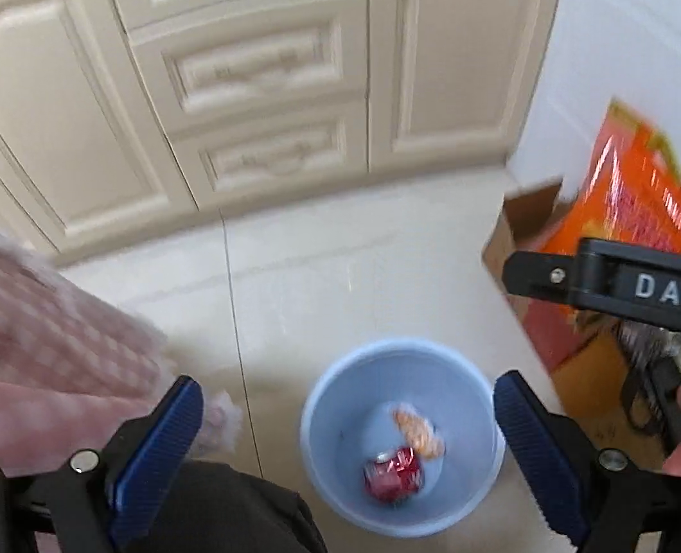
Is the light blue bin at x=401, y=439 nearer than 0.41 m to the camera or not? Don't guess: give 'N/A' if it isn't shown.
No
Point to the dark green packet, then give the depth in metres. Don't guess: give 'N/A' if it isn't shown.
N/A
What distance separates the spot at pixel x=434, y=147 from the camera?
0.90 m
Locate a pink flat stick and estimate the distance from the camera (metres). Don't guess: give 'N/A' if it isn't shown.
N/A
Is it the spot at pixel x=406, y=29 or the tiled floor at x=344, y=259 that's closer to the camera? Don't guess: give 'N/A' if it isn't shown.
The spot at pixel x=406, y=29
